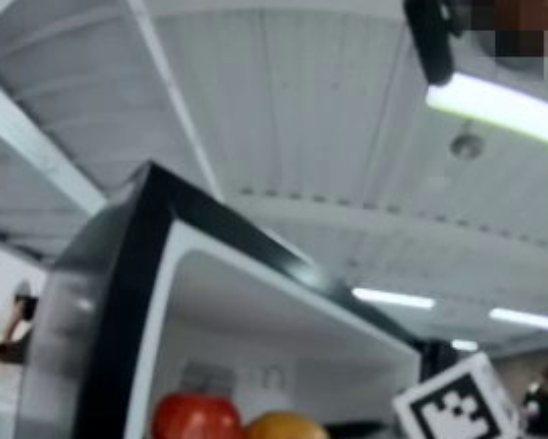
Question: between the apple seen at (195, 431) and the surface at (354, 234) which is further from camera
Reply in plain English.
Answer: From the camera's viewpoint, the farther of the apple seen at (195, 431) and the surface at (354, 234) is the surface at (354, 234).

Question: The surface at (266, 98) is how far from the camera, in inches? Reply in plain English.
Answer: In camera coordinates, the surface at (266, 98) has a depth of 83.3 inches.

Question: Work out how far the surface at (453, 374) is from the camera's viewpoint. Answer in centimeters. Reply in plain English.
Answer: In this image, the depth of the surface at (453, 374) is roughly 17.2 centimeters.

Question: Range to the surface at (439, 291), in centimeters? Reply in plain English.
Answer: Seen from the camera, the surface at (439, 291) lies at a depth of 411.4 centimeters.

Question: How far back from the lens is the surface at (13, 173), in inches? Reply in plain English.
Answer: The surface at (13, 173) lies at roughly 17.7 inches from the camera.

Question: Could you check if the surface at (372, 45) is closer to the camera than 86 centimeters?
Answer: No.

